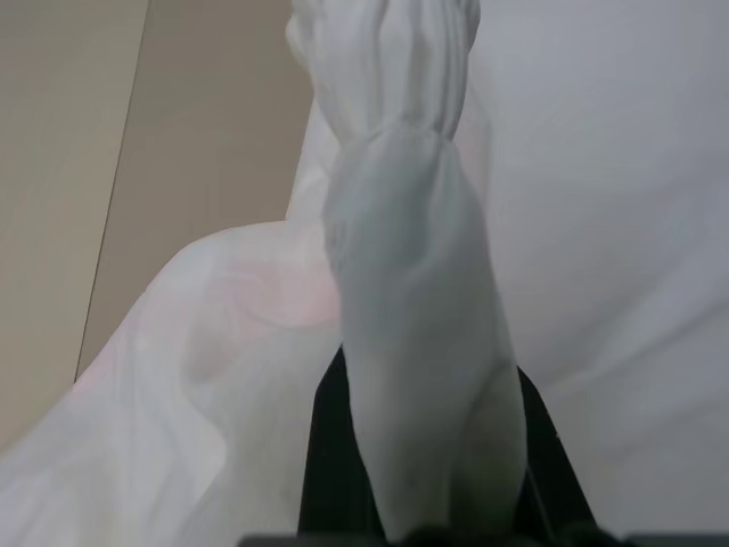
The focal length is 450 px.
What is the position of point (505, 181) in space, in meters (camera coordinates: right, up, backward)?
(0.058, 0.038, -0.181)

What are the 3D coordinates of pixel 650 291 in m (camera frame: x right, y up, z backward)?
(0.096, -0.006, -0.147)

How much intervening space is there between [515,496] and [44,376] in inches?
10.96

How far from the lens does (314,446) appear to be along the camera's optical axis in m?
0.065

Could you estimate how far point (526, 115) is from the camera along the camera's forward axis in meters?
0.190

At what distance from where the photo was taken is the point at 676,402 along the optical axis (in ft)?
0.421

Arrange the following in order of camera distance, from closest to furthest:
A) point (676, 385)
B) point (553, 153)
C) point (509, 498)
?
point (509, 498)
point (676, 385)
point (553, 153)

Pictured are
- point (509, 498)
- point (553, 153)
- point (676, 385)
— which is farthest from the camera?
point (553, 153)

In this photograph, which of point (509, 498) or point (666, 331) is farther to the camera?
point (666, 331)

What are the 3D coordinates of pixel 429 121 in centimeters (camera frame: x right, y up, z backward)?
(1.0, 2.4, -6.9)

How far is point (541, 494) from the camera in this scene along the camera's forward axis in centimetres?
6.1

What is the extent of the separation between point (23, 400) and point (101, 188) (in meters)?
0.147

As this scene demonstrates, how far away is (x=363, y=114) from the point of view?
7.2 centimetres

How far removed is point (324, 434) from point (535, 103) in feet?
0.581

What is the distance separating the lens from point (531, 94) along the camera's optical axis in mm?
193

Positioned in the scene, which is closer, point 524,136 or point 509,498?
point 509,498

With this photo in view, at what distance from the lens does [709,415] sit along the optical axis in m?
0.124

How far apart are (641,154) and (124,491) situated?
0.743 ft

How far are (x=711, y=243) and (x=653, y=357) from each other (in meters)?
0.045

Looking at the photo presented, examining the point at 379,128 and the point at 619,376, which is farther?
the point at 619,376

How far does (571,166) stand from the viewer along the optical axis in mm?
175

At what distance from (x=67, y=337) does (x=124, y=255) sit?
5.7 cm

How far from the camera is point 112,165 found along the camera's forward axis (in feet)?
1.057
